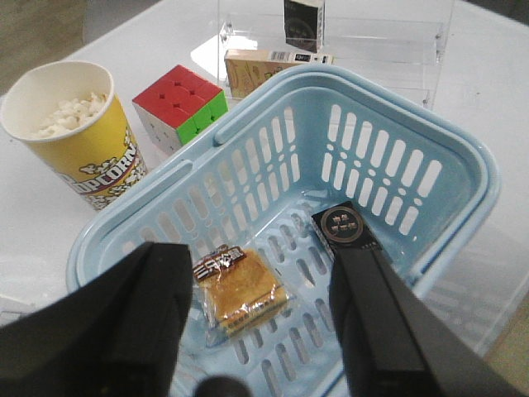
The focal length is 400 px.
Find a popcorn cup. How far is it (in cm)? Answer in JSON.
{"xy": [96, 157], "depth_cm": 44.2}
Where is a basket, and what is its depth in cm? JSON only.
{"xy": [318, 140], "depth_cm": 47.1}
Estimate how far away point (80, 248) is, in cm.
31.2
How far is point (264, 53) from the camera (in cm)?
57.6
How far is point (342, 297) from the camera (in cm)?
10.1
